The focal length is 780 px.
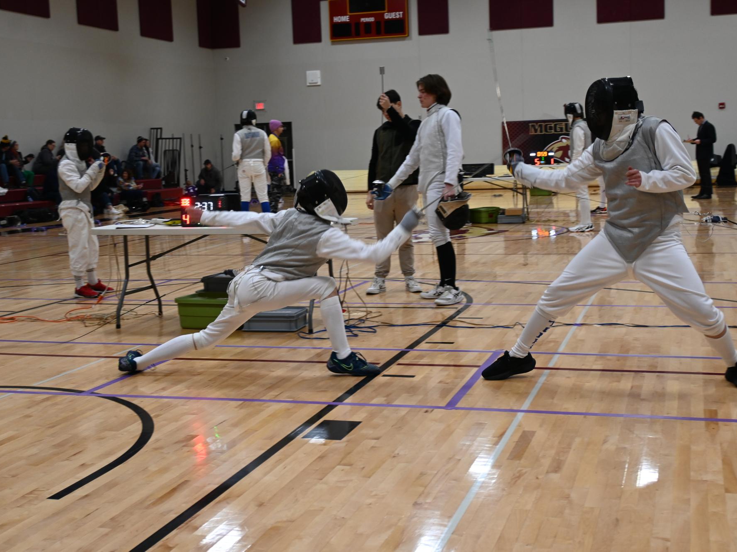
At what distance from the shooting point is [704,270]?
21.7ft

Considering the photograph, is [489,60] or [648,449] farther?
[489,60]

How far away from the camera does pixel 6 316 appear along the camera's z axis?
5949 millimetres

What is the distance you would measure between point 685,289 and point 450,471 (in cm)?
132

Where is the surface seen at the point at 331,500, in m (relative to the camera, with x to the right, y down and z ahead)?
(-0.12, 0.75, 2.58)

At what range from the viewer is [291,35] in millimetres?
20328

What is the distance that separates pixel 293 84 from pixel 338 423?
717 inches

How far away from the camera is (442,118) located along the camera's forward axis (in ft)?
17.8

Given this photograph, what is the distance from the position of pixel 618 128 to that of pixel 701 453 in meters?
1.40

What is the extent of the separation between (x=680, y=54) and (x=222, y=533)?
711 inches

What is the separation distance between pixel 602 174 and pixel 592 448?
4.34 feet

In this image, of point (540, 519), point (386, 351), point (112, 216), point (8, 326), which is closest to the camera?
point (540, 519)

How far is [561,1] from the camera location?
59.9ft

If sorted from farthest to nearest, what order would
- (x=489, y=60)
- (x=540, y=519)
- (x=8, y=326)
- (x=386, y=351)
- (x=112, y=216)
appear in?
1. (x=489, y=60)
2. (x=112, y=216)
3. (x=8, y=326)
4. (x=386, y=351)
5. (x=540, y=519)

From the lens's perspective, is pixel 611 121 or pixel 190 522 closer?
pixel 190 522

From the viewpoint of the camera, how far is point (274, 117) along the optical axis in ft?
68.6

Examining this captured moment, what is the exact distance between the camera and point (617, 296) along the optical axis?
5.76 metres

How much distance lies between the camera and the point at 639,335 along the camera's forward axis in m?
4.58

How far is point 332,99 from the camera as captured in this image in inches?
798

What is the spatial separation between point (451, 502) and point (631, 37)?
17637 mm

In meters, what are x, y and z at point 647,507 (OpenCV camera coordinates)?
(0.86, 0.72, 2.41)

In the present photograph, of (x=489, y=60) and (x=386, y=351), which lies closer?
(x=386, y=351)

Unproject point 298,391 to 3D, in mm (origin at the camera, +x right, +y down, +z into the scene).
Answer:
(-341, 561, 3797)
